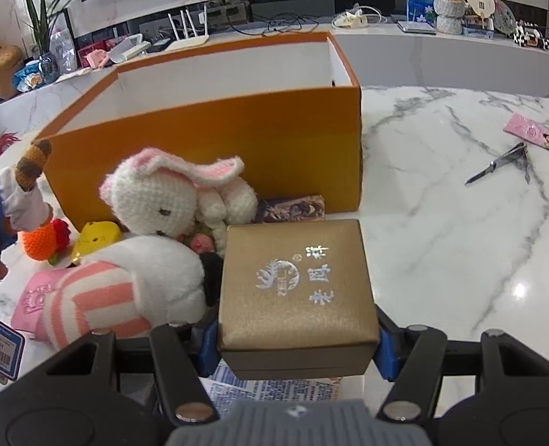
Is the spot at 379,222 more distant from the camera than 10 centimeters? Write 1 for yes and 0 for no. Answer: 1
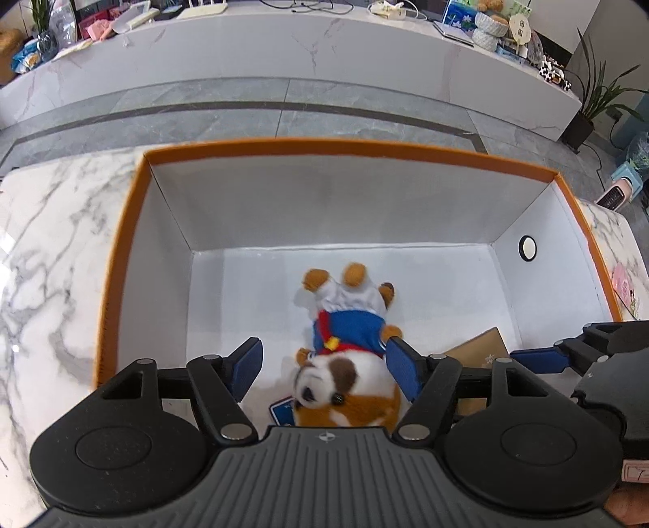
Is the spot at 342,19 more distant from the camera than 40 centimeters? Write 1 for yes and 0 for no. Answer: 1
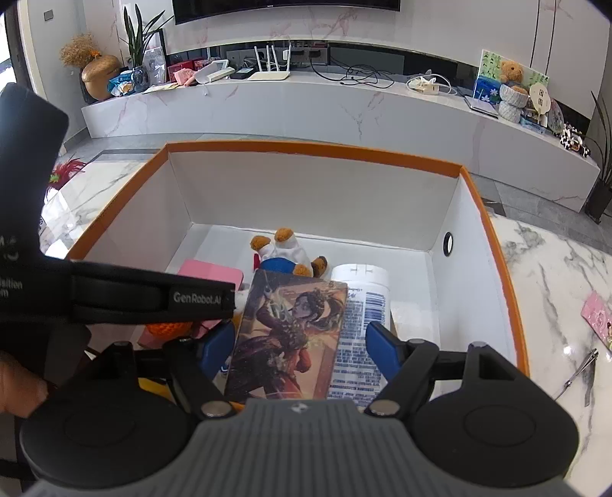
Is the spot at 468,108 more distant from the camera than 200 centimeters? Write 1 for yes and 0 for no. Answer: 0
